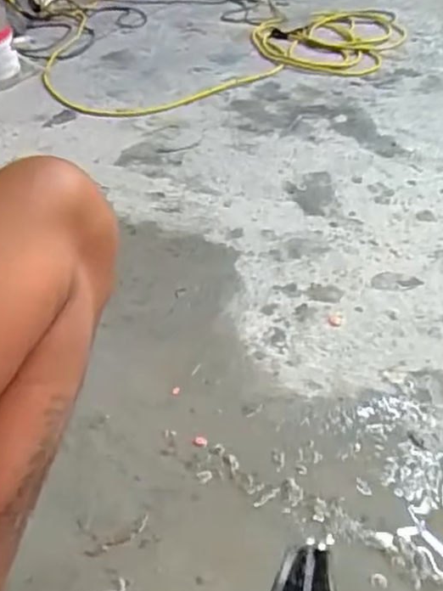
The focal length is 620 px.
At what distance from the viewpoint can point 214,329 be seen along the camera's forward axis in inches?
36.10

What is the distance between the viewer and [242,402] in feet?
2.652

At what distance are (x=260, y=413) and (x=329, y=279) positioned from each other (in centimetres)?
28.3

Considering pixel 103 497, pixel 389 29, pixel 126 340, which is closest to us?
pixel 103 497

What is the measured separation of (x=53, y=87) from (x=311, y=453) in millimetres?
1277

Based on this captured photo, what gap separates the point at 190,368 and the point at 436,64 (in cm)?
123.4

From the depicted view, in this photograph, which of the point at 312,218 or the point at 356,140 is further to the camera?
the point at 356,140

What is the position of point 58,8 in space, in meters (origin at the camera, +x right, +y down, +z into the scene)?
(-0.564, -0.993, 2.044)

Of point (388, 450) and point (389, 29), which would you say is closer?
point (388, 450)

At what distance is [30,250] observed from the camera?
0.423 m

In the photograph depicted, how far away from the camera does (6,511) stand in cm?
44.3

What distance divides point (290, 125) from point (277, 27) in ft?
2.238

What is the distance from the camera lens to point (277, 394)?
2.699ft

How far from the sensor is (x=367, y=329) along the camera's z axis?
90.1 centimetres

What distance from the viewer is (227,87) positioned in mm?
1581

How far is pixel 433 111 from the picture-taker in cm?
140.0

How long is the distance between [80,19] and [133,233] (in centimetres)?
126.1

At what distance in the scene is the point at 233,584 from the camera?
647mm

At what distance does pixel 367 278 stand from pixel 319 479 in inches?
14.52

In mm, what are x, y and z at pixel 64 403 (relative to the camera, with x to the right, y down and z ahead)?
(-113, 78, 446)

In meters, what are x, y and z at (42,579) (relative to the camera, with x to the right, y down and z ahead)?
(-0.188, 0.296, 0.661)

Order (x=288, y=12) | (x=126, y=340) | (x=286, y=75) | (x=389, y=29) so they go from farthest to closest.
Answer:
(x=288, y=12)
(x=389, y=29)
(x=286, y=75)
(x=126, y=340)

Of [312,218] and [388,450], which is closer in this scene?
[388,450]
